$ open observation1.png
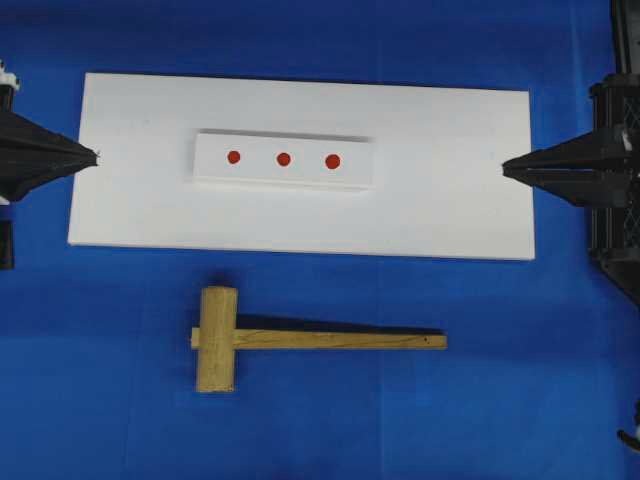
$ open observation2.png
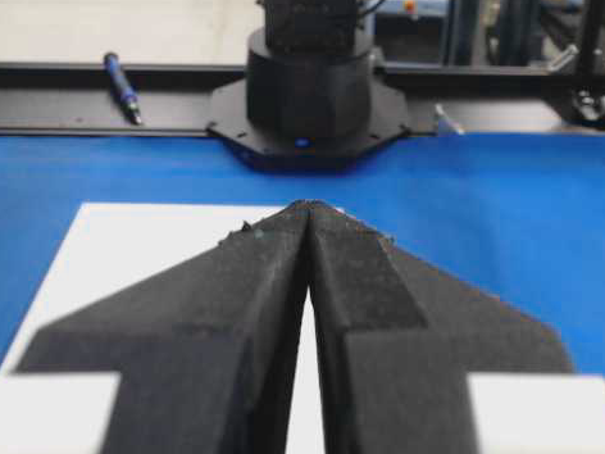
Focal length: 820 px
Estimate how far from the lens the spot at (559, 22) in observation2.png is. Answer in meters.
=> 3.21 m
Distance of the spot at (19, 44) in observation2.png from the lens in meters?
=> 2.76 m
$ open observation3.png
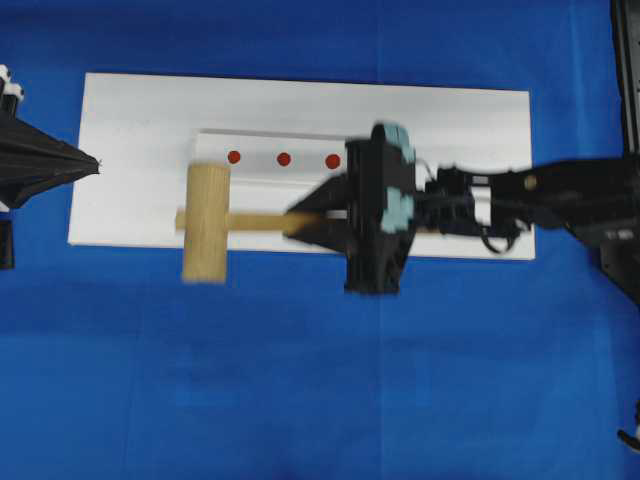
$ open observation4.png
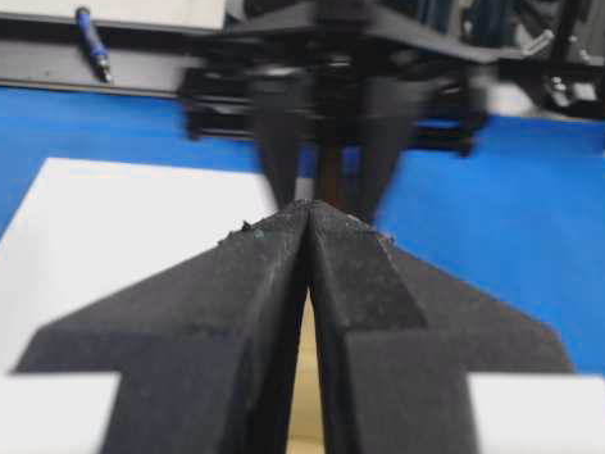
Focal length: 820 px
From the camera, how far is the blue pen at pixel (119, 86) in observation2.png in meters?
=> 0.93 m
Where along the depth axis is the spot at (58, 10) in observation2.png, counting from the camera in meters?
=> 3.06 m
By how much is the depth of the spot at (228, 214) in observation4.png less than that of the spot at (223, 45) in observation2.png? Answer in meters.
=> 2.13 m
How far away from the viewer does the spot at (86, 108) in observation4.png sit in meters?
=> 0.79 m
